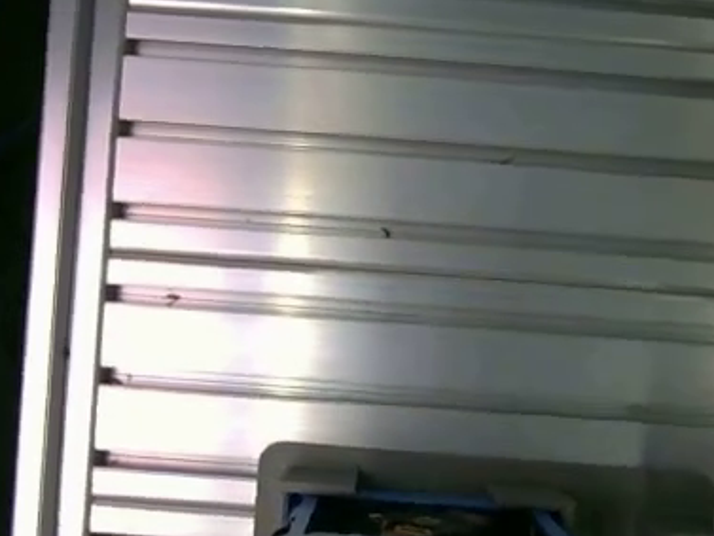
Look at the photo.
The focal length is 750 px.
From the viewpoint of this photo, the disk at [411, 525] is 28.7cm away.
From the viewpoint of this photo, the spot at pixel [59, 243] is 36.9cm away.
From the viewpoint of this photo, the spot at pixel [161, 533] is 35.8cm away.
